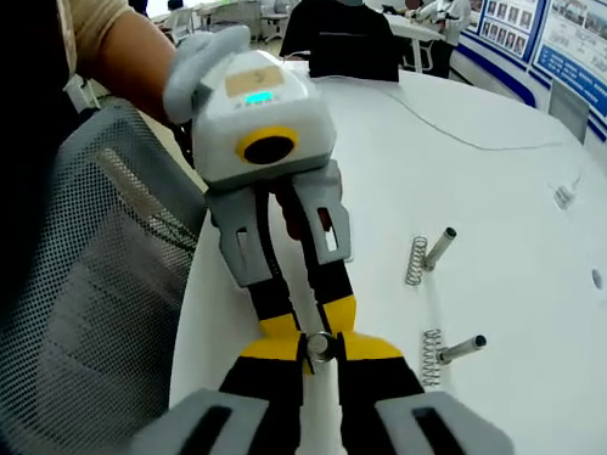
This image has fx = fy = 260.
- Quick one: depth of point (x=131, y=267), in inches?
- Roughly 8.0 in
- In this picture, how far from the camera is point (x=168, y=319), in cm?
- Roughly 23.3 cm
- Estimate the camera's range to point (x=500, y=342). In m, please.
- Roughly 0.182 m
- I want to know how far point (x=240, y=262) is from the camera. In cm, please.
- Roughly 14.5 cm
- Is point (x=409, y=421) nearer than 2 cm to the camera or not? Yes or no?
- No
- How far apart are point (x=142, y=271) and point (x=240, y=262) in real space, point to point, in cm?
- Roughly 14.4 cm
